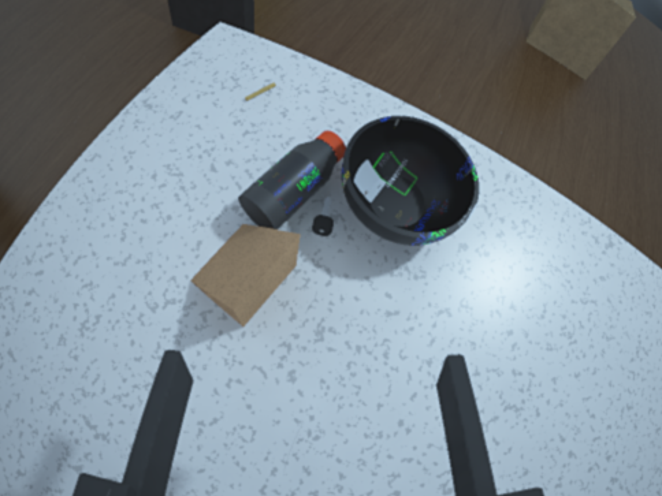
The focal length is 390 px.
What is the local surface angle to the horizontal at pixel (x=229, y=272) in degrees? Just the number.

49

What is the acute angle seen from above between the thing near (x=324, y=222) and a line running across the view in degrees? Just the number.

79

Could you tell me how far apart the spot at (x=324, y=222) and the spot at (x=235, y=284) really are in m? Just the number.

0.11

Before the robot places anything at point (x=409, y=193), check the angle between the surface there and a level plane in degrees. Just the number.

0

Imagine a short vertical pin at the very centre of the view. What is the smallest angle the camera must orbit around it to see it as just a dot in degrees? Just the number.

22

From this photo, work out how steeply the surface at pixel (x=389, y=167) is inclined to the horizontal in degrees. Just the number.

37

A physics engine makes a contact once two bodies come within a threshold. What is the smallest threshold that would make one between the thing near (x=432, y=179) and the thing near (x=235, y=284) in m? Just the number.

0.05

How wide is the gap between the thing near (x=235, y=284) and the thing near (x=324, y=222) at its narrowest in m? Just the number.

0.03

